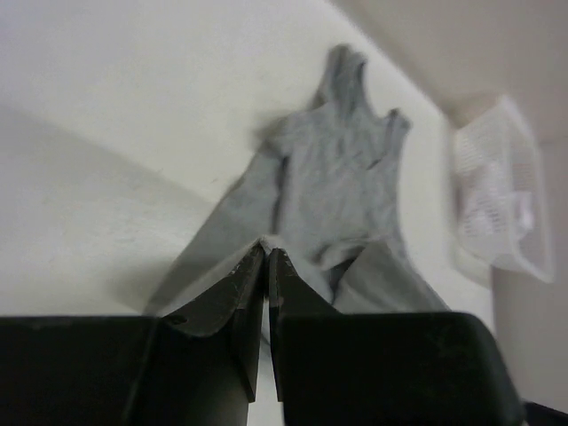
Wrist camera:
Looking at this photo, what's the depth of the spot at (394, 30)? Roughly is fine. 24 inches
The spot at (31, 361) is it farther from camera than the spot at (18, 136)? Nope
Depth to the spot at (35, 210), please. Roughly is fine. 10 inches
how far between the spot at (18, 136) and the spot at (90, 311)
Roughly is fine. 5 inches
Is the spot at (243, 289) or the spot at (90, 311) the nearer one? The spot at (243, 289)
